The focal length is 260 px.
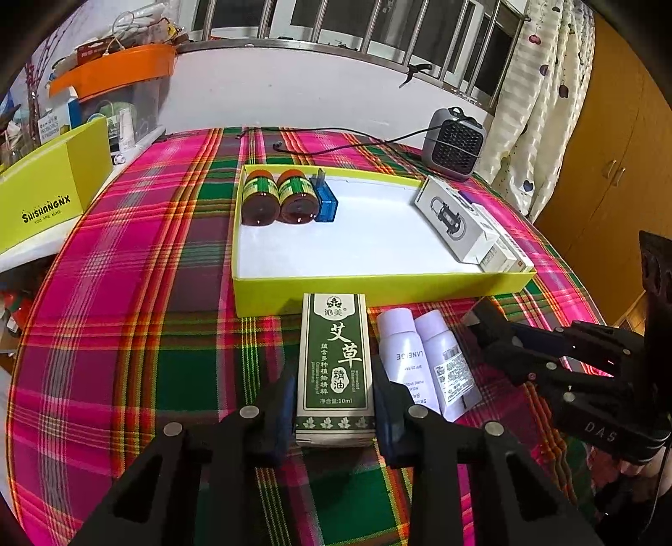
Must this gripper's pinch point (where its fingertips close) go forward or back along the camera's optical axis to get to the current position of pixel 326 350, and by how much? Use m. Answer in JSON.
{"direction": "back", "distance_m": 0.024}

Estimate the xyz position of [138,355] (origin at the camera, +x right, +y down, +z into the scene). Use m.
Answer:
(-0.116, 0.036, 0.118)

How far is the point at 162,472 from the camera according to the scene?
0.046 m

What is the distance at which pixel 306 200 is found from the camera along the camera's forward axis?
0.199m

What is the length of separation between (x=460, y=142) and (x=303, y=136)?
0.298 metres

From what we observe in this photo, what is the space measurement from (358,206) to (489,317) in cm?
17.1

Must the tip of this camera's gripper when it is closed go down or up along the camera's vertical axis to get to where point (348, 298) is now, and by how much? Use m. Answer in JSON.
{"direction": "up", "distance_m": 0.033}

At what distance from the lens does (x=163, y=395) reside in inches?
4.30

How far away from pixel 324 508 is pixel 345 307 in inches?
3.97

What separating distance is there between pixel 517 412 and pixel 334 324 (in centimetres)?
15.6

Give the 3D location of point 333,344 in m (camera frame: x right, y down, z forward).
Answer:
(0.000, 0.021, 0.109)

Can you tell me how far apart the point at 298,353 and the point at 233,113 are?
66.9 centimetres

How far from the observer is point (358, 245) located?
8.40 inches

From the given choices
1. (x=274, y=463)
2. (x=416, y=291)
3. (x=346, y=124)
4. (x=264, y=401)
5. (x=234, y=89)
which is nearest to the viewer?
(x=274, y=463)

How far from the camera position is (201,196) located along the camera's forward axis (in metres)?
0.227

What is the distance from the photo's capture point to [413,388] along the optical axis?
0.131 metres

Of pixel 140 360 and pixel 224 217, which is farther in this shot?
pixel 224 217

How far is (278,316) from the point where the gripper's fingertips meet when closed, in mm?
48

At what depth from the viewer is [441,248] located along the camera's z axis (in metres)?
0.239

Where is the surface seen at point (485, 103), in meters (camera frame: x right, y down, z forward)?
(0.574, -0.721, 0.640)

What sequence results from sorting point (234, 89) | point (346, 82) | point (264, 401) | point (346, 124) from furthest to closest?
point (346, 124)
point (346, 82)
point (234, 89)
point (264, 401)

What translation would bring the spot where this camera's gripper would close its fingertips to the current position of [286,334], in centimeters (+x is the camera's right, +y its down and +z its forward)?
(-2.8, -1.1, 2.0)

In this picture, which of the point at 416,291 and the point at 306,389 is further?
the point at 416,291

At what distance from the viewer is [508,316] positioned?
8.01 inches

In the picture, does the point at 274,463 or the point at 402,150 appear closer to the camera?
the point at 274,463

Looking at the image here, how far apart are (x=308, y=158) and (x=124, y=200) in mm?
253

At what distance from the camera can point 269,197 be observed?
7.39 inches
